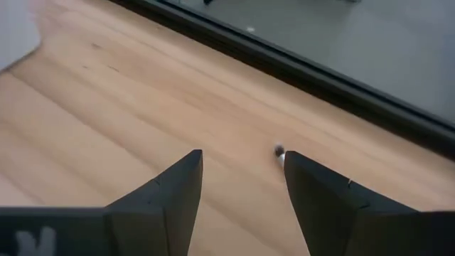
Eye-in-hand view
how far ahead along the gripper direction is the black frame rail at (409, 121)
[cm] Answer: about 8cm
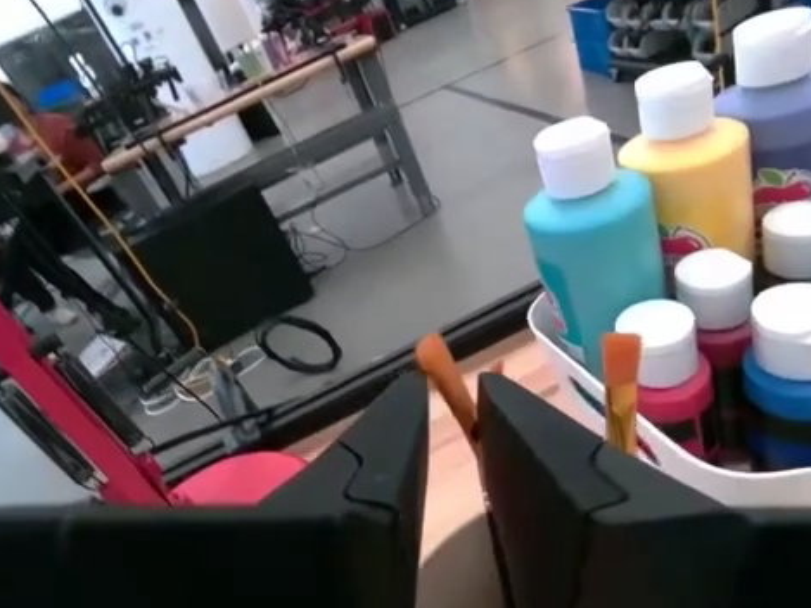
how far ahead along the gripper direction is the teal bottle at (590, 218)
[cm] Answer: about 11cm
